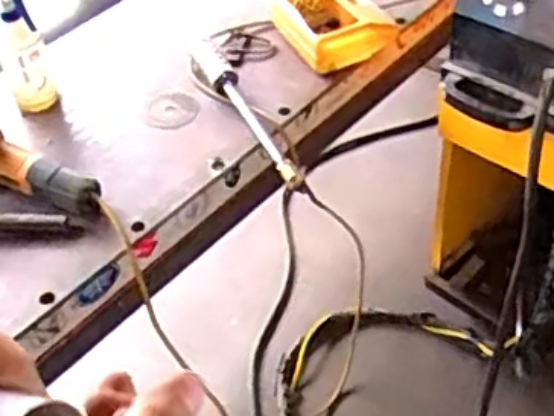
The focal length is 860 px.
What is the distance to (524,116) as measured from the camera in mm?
1240

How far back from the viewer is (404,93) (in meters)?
2.26

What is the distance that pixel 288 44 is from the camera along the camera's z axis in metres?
1.52

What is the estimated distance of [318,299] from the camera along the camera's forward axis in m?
1.99

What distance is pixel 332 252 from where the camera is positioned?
1970 millimetres

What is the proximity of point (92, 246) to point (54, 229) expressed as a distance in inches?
2.56

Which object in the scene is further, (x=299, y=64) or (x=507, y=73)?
(x=299, y=64)

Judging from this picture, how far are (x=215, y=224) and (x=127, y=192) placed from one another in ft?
0.66

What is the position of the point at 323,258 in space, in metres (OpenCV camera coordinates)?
(0.108, 0.116, 1.979)

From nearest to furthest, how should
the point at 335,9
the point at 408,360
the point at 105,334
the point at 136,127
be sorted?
the point at 105,334 < the point at 136,127 < the point at 335,9 < the point at 408,360

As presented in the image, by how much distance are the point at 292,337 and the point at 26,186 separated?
2.902ft

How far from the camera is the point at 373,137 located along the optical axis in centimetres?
230.8

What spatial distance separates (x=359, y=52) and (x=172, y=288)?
65.0cm

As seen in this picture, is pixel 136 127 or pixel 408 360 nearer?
pixel 136 127

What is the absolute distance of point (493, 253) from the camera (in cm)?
170.4

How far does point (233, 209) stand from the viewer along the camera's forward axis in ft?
4.65

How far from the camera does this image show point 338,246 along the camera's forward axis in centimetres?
196.2

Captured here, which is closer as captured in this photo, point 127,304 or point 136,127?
point 127,304

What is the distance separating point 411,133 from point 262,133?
979mm

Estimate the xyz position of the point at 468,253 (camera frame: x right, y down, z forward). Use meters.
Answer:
(0.381, 0.091, 1.705)

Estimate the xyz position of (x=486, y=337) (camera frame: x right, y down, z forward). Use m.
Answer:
(0.406, 0.251, 1.657)

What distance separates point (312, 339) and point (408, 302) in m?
0.21

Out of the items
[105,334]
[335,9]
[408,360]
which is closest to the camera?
[105,334]
